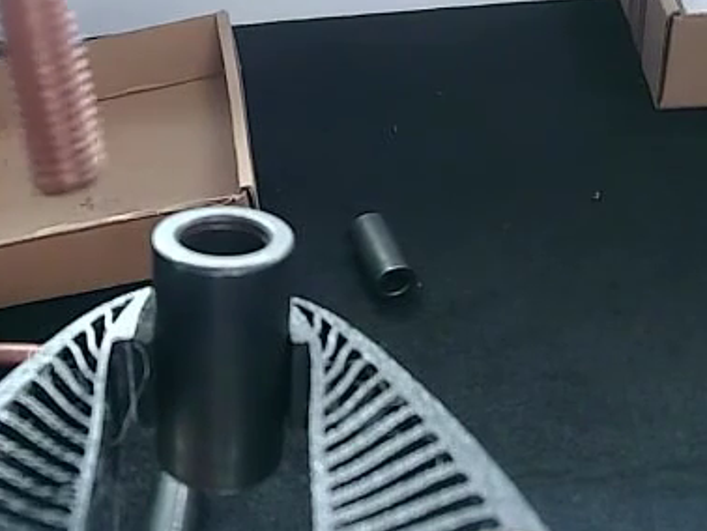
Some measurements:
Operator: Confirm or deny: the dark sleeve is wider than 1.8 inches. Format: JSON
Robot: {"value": false}
